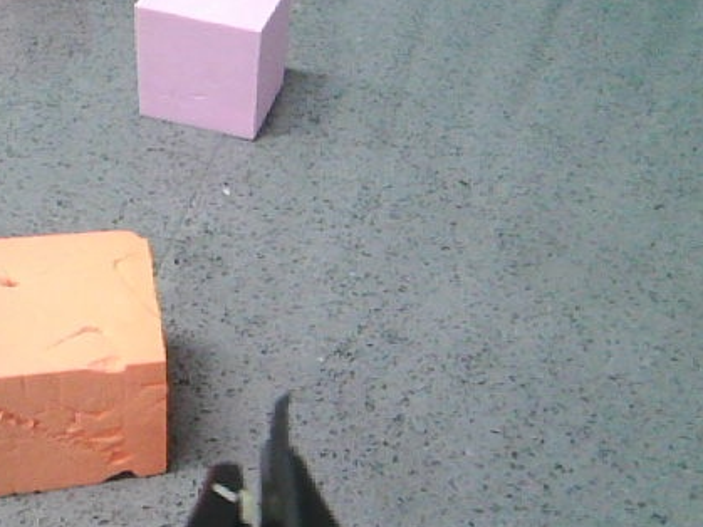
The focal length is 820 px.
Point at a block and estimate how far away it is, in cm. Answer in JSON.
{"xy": [52, 349], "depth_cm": 23.8}
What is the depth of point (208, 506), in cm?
9.8
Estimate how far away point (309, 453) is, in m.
0.289
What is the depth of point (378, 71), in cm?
48.3
